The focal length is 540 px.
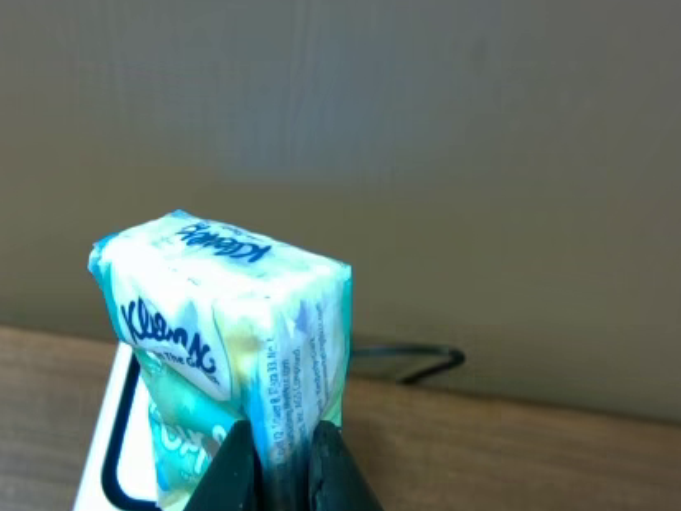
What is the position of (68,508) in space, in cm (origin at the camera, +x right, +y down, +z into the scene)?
(-13.7, 12.8, 25.6)

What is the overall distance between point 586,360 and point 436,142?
0.587ft

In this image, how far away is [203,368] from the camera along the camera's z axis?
88 millimetres

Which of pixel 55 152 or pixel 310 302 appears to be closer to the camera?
pixel 310 302

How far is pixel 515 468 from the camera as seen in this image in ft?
1.035

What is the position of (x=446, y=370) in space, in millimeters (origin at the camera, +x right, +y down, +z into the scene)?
(67, 74, 354)

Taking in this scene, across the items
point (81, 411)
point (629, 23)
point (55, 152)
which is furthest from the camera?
point (81, 411)

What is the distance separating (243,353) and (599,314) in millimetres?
288

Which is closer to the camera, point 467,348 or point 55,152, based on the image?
point 55,152

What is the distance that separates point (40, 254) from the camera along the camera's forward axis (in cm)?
31.6

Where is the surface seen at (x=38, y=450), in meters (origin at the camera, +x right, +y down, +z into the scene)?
(-0.165, 0.107, 0.276)

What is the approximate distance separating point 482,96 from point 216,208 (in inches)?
5.70

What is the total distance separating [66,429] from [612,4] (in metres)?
0.334

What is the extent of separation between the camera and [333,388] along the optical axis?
0.094m

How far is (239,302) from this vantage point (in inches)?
3.20

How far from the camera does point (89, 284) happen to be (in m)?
0.328

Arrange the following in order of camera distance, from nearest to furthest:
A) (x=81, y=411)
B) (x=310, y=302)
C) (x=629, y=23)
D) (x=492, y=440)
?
1. (x=310, y=302)
2. (x=629, y=23)
3. (x=81, y=411)
4. (x=492, y=440)

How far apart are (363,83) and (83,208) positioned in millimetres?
172

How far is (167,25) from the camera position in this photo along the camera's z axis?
227 mm

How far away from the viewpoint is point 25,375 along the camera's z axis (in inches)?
12.25

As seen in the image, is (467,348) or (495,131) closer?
(495,131)

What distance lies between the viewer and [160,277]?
0.090 metres

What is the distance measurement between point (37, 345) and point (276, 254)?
30.7 cm
